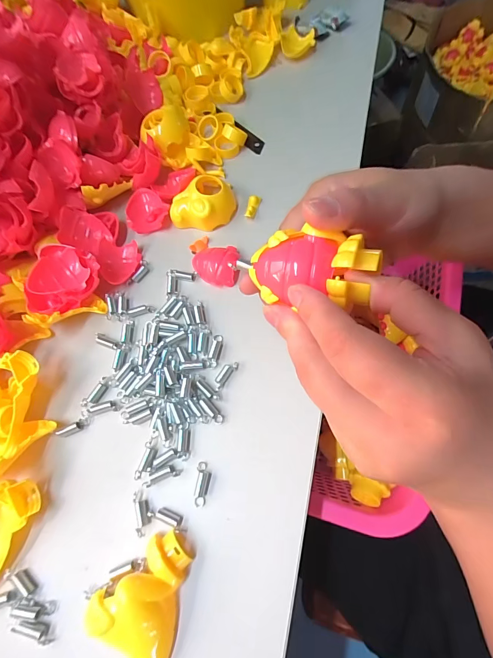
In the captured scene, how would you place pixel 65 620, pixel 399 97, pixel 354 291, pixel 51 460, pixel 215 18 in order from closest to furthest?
pixel 354 291 < pixel 65 620 < pixel 51 460 < pixel 215 18 < pixel 399 97

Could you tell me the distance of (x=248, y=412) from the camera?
0.825ft

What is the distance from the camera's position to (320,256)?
0.172 meters

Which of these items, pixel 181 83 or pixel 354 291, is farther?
pixel 181 83

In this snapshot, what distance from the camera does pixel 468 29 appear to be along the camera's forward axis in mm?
962

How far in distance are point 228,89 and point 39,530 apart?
44.7 cm

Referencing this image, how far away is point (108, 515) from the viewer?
0.231 metres

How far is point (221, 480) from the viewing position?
23.5 cm

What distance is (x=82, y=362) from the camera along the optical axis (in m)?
0.277

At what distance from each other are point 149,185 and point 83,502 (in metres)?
0.281

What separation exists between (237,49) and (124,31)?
0.470 feet

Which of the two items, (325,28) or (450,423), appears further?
(325,28)

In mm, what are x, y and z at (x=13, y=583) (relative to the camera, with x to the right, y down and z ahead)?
(-149, 163, 213)

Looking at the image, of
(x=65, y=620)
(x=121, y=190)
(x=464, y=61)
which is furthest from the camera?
(x=464, y=61)

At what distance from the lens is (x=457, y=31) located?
0.980 metres

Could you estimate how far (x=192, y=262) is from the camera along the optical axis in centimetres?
30.6

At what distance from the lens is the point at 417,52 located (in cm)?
127.4

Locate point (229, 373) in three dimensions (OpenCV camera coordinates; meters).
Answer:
(-0.013, 0.035, 0.260)

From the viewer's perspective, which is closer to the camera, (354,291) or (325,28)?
(354,291)

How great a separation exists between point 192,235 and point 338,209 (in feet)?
0.613

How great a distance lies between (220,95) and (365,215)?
302mm

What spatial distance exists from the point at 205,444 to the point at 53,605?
13.4 cm

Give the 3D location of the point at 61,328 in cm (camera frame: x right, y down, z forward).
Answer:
(-16.0, 0.0, 28.8)
